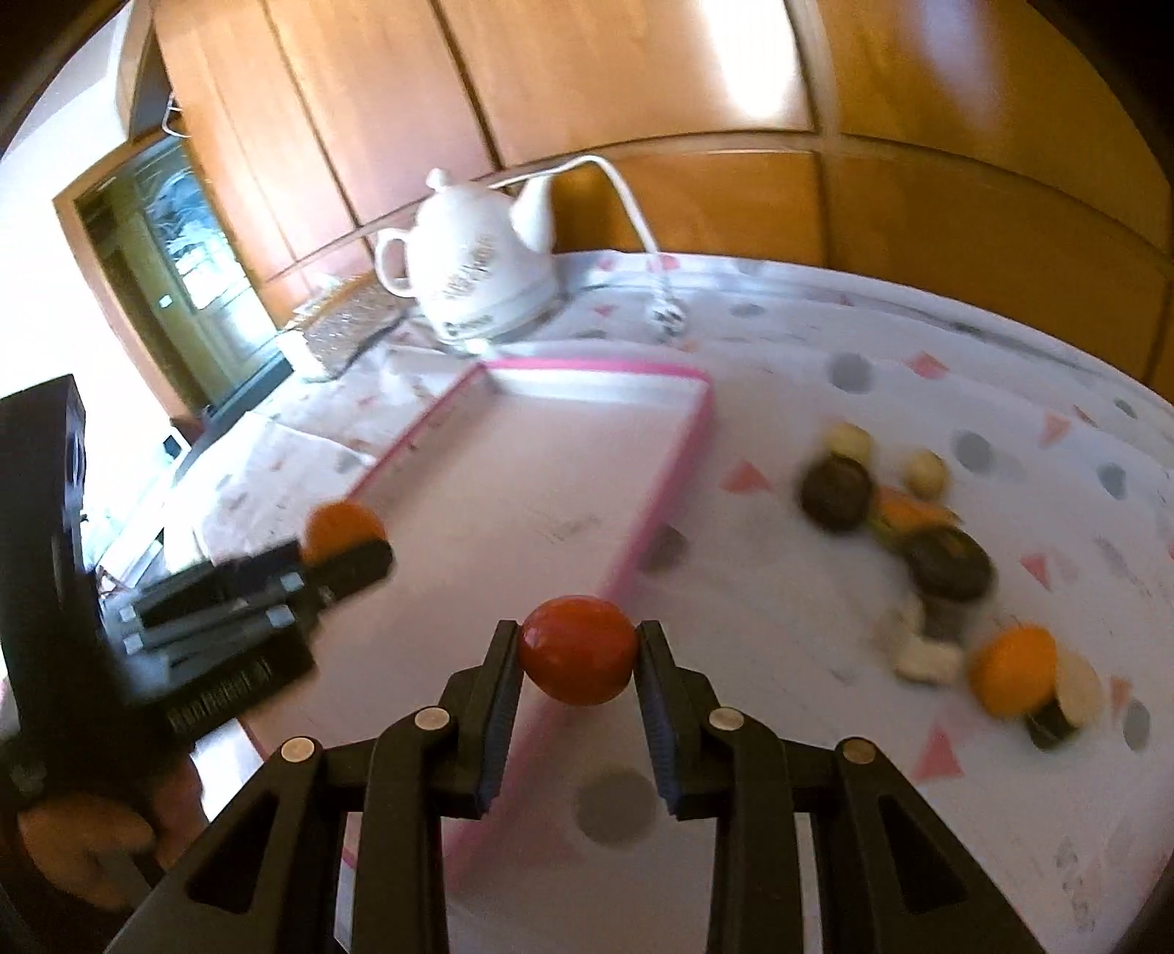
Trading the positions of the mandarin at column 343, row 529 and the smooth red fruit at column 578, row 650, which of them, the smooth red fruit at column 578, row 650 or the mandarin at column 343, row 529, moves to the left?
[A] the mandarin [B] the smooth red fruit
[B]
Were the two exactly the same model, which would appear bigger in this gripper's view, the smooth red fruit at column 578, row 650 or the mandarin at column 343, row 529?
[A] the smooth red fruit [B] the mandarin
[A]
If this image were shown on a transparent display and viewed from its back, is the smooth red fruit at column 578, row 650 to the left or right of the mandarin at column 343, row 529?
[A] right [B] left
[B]
